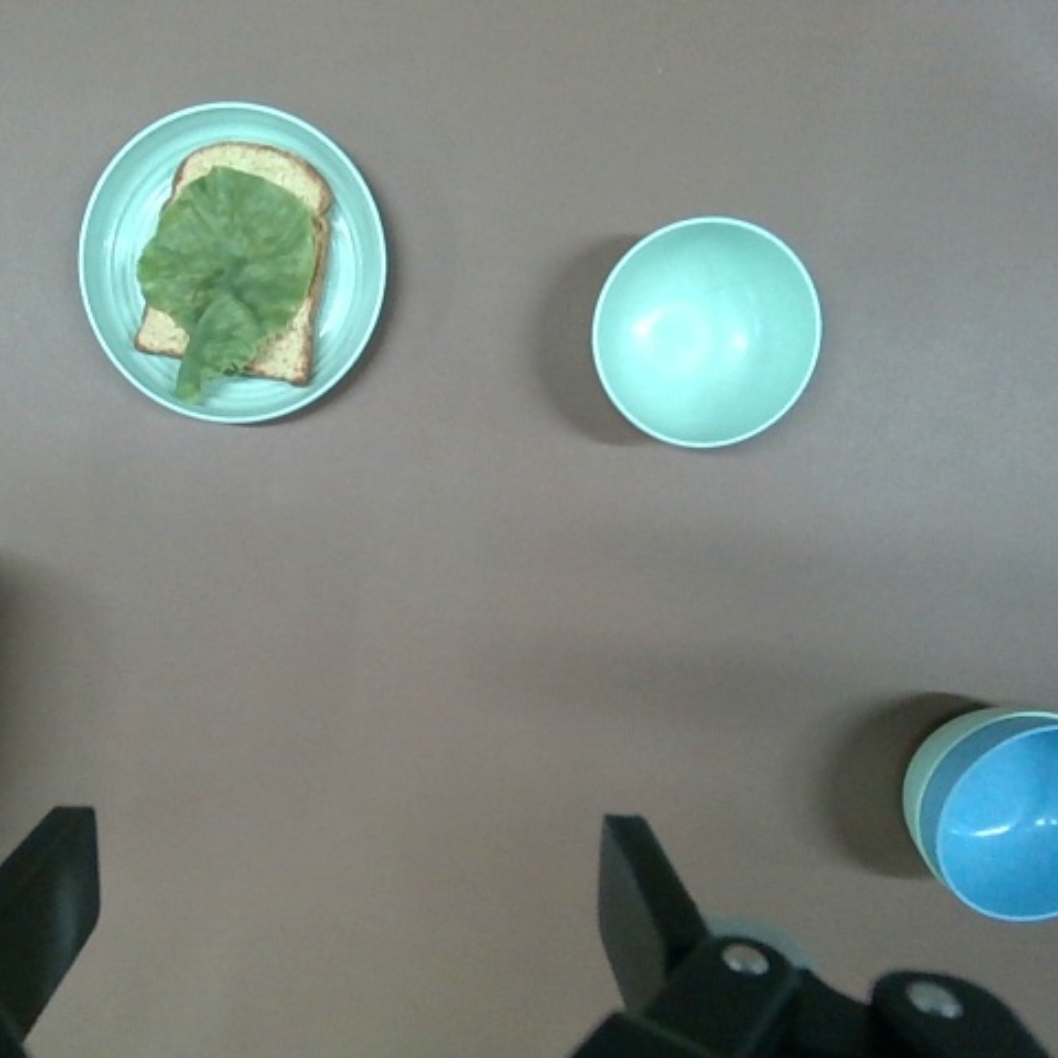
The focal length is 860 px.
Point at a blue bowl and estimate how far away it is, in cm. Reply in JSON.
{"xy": [1028, 821], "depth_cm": 56.7}
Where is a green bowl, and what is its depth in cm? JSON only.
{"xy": [920, 776], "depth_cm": 54.7}
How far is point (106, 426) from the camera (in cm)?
58.8
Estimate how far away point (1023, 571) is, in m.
0.569
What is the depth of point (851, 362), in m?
0.556
